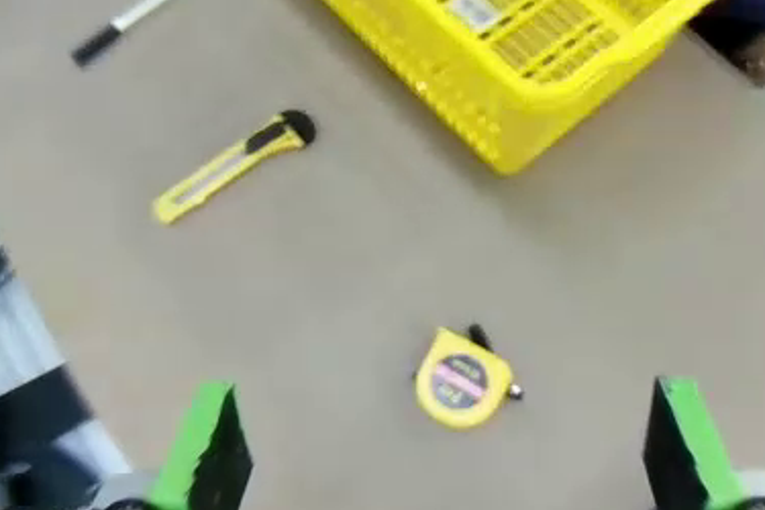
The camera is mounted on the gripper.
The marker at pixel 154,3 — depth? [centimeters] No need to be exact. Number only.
65
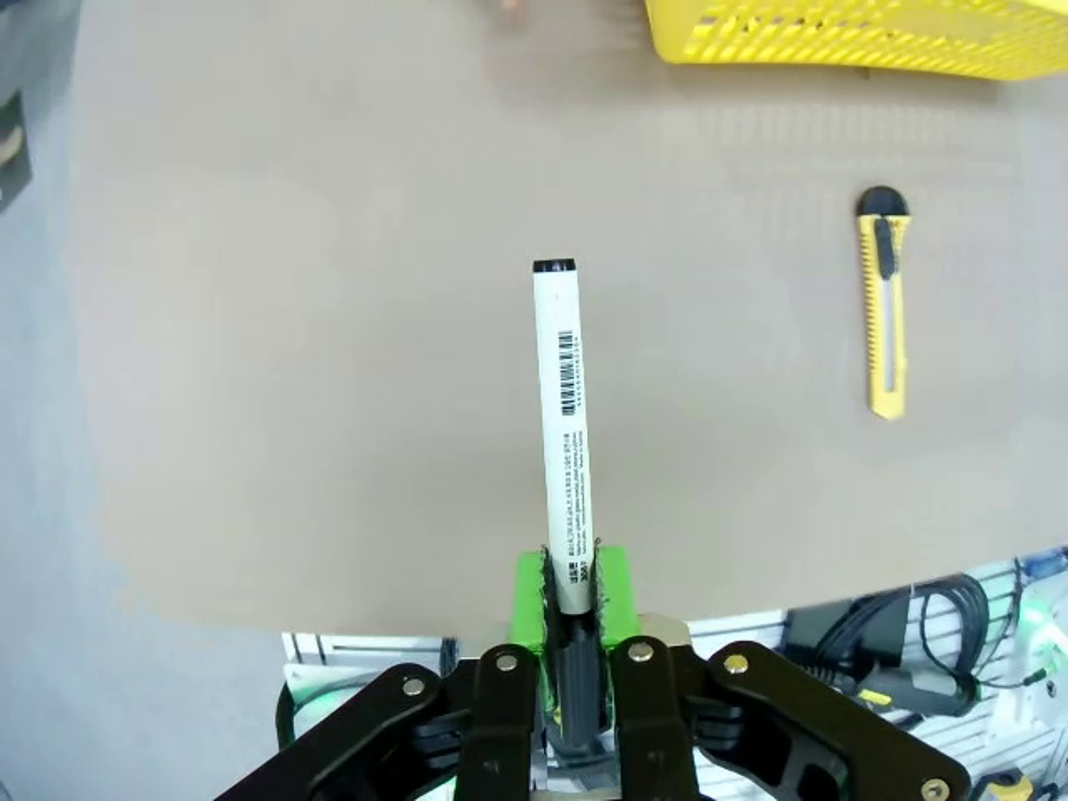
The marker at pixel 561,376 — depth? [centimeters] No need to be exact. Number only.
13
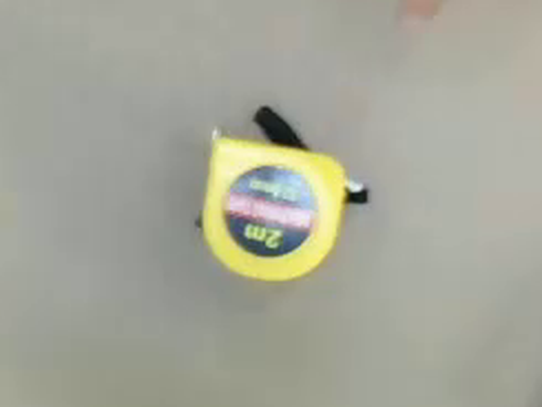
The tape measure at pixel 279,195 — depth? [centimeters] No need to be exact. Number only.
34
